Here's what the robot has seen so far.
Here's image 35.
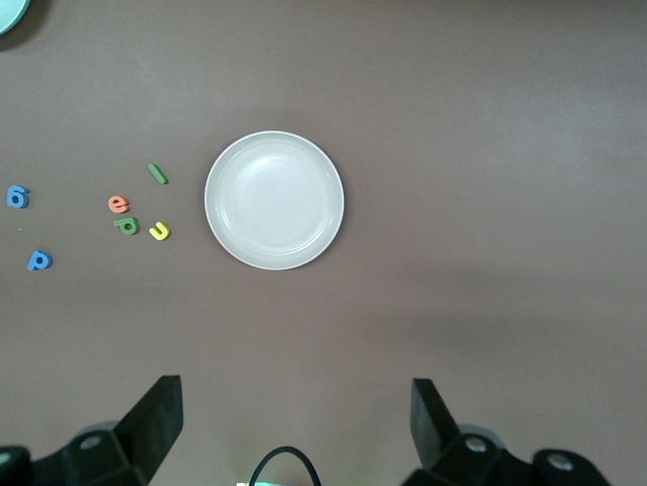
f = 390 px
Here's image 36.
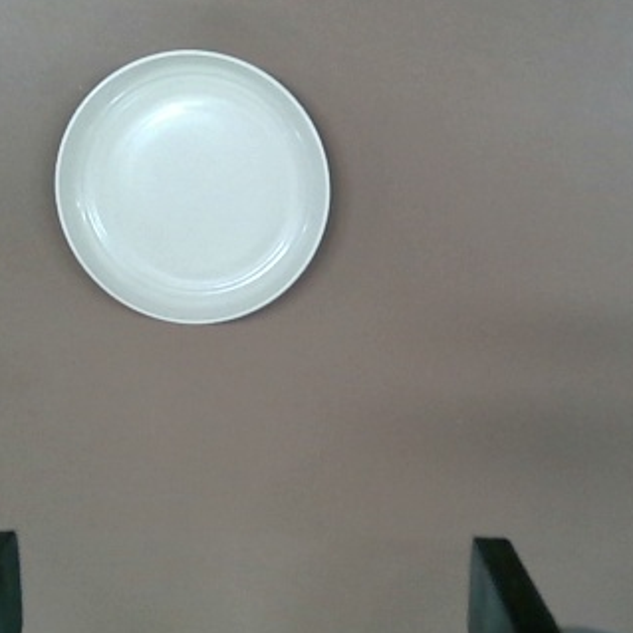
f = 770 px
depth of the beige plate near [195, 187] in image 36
Estimated at 57.7 centimetres.
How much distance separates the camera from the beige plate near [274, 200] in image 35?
Somewhere near 57.9 centimetres.
